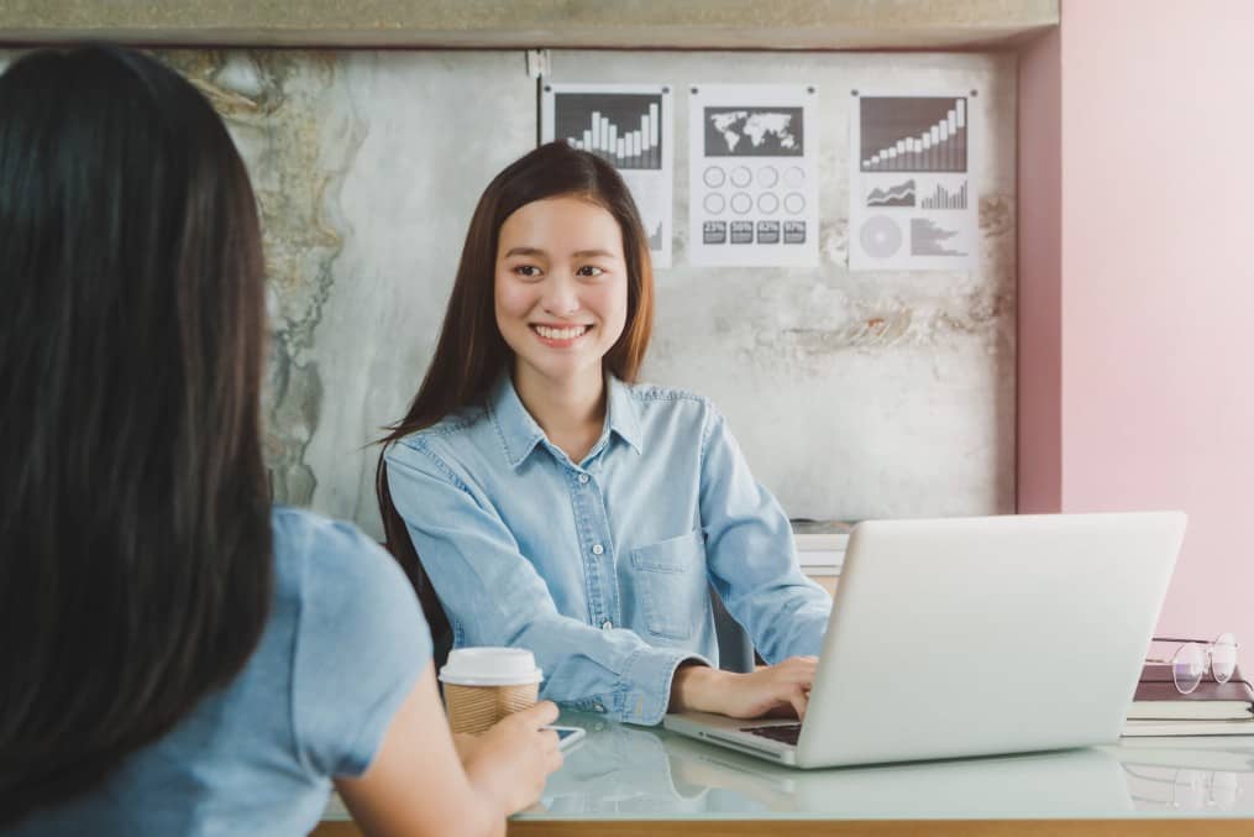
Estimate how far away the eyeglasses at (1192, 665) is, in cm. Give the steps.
Endpoints: (1146, 663), (1237, 659)
Physical size ≈ 9.3 cm
Size in the image = √((1237 − 1146)² + (663 − 659)²) = 91 px
Focal length ≈ 1360 px
Depth = focal length × physical size / size in the image = 1360 × 9.3 / 91 = 139.0 cm
